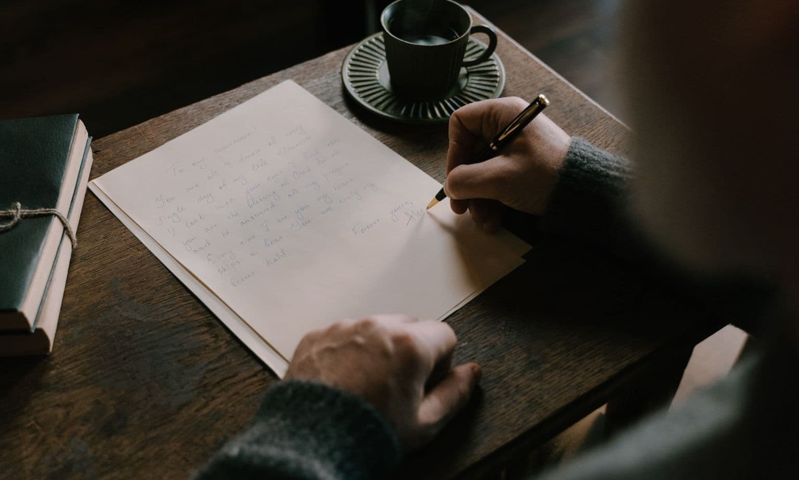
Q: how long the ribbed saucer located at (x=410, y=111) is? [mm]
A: 150 millimetres, roughly.
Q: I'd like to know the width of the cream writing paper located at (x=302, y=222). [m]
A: About 0.208 metres across.
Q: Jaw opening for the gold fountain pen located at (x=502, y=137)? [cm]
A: Just about 1.1 centimetres.
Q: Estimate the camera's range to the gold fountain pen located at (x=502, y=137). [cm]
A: It's 66.9 centimetres away.
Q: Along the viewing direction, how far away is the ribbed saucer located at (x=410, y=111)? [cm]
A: 76.3 centimetres, roughly.
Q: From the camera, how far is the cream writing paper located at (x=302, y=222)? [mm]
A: Roughly 676 millimetres from the viewpoint.
